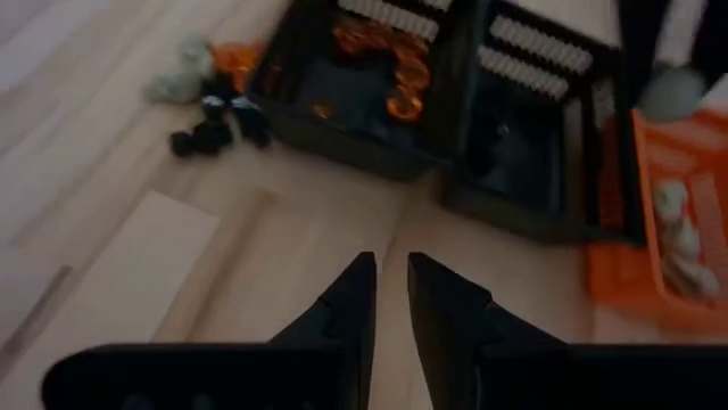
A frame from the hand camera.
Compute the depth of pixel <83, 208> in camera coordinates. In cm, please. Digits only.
19.0
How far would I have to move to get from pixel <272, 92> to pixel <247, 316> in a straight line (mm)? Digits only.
121
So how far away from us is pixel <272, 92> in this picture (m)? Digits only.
0.207
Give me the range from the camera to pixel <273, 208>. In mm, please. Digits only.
212
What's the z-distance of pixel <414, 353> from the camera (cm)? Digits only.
19.6
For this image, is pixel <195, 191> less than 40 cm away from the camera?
Yes
